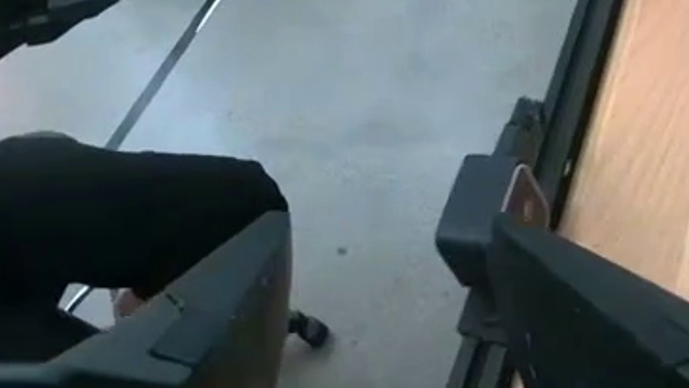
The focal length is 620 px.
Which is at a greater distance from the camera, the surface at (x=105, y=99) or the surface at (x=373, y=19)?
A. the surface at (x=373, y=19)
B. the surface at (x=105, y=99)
B
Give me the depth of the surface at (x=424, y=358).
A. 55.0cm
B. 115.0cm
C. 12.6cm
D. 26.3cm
B
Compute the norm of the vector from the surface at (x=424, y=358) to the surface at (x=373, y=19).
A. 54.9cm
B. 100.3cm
B
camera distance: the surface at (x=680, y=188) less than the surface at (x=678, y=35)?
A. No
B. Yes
B
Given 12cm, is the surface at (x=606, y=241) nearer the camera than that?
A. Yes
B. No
B
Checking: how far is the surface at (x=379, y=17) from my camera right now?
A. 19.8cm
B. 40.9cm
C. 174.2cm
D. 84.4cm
C
